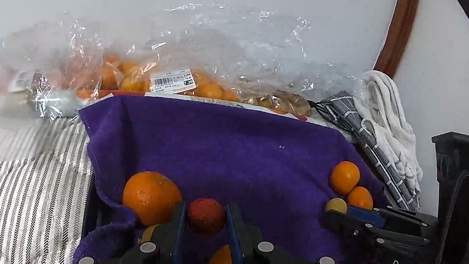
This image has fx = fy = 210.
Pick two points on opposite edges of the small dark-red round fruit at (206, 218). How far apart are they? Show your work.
Physical span ≈ 2.2 cm
Edges: (206, 198), (206, 235)
Apparent span = 235 - 198 = 37 px
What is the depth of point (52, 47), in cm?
17.7
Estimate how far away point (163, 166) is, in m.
0.181
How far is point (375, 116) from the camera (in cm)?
31.5
